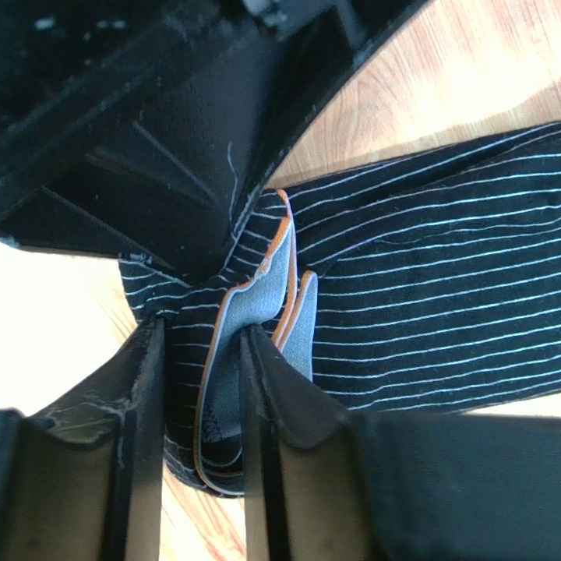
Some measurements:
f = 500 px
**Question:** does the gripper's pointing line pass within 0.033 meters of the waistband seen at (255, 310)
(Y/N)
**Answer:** Y

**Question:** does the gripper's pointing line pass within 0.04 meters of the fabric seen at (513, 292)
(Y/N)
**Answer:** N

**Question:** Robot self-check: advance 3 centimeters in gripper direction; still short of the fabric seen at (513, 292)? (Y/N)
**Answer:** N

